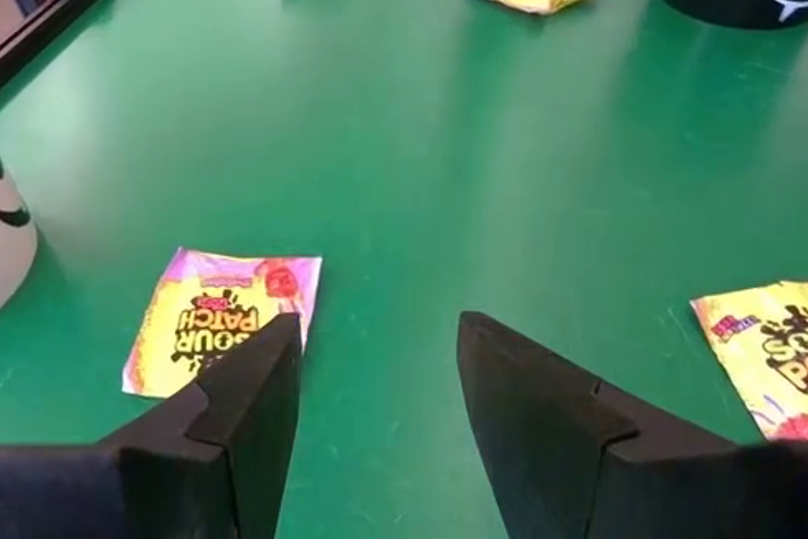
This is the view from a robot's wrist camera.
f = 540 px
Q: how far do I still have to push forward to be even with the yellow candy packet at pixel column 780, row 326
Round it.
A: 10 centimeters.
Q: Is the yellow candy packet at pixel column 780, row 326 sitting left or right of the fingertips?
A: Right.
